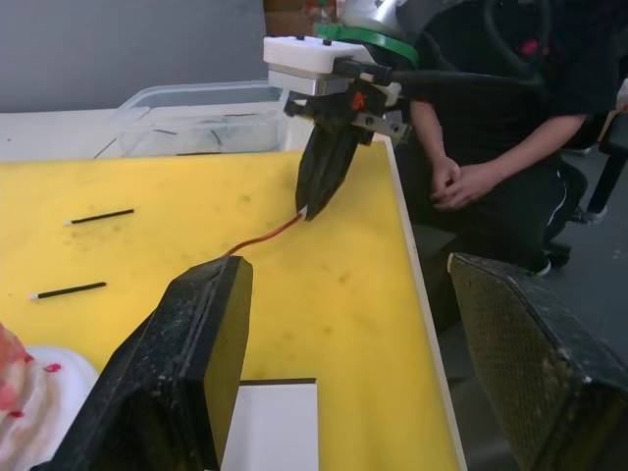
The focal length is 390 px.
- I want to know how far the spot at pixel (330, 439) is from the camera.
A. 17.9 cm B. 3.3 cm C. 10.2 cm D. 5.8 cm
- A
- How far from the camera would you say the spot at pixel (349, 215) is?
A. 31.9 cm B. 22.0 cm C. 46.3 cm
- A
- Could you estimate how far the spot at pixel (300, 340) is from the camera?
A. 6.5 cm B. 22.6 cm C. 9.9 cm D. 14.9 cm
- B
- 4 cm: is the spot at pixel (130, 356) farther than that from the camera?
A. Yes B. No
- A
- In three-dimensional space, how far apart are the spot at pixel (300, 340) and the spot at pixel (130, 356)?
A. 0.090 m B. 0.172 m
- B
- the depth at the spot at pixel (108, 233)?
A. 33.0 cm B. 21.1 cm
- A
